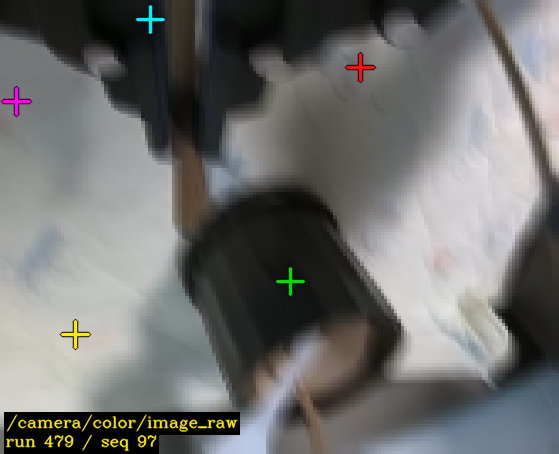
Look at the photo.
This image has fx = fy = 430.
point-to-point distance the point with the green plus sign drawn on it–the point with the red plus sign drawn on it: 13.4 centimeters
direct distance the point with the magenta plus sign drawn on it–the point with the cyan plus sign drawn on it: 14.5 centimeters
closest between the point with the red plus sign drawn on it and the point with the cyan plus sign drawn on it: The point with the cyan plus sign drawn on it
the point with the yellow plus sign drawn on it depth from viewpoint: 27.4 centimeters
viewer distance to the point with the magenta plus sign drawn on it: 17.3 centimeters
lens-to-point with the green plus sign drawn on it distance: 21.3 centimeters
